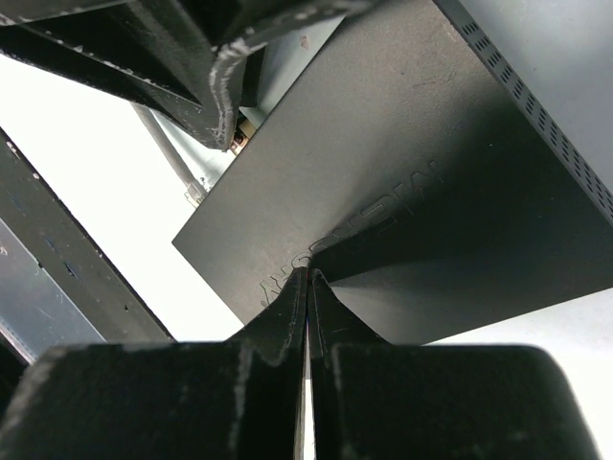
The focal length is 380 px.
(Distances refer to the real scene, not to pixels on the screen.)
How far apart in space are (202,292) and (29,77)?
174 millimetres

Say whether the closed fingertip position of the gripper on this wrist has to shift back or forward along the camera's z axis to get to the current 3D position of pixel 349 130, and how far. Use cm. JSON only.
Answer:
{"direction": "back", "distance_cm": 3.3}

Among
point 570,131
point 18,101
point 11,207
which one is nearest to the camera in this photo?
point 570,131

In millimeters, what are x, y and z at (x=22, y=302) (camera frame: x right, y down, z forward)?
(-370, 90, 475)

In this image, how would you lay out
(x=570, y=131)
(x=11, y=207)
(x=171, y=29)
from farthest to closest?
(x=11, y=207)
(x=570, y=131)
(x=171, y=29)

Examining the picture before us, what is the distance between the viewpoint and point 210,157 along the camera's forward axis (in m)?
0.187

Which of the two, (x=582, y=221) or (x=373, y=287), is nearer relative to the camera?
(x=582, y=221)

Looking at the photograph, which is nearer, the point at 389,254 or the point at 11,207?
the point at 389,254

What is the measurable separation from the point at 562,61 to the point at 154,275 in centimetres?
26.7

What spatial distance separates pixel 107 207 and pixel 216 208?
0.142 m

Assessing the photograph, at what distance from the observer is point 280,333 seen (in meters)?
0.082

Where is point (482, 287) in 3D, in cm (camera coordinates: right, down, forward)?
(5.5, 1.8, 11.9)

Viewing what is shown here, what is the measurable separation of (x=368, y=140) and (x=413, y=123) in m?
0.015

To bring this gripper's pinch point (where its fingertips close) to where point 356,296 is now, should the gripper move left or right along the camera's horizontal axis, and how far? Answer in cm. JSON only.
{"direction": "right", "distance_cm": 1.9}

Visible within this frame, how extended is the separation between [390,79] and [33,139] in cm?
28.0

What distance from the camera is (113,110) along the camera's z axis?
208mm

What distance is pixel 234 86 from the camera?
10.3cm

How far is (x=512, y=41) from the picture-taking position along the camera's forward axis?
0.340 feet

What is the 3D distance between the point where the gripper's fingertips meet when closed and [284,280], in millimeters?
20

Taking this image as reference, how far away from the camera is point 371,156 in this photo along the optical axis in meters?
0.117

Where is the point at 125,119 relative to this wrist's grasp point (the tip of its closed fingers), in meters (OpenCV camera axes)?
(-0.101, -0.080, 0.056)

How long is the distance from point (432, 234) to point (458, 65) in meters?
0.050

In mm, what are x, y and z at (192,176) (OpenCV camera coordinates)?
(-59, -28, 187)

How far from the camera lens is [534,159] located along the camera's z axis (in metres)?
0.094

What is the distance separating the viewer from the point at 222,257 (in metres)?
0.180

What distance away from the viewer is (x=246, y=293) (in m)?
0.185

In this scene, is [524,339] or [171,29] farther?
[524,339]
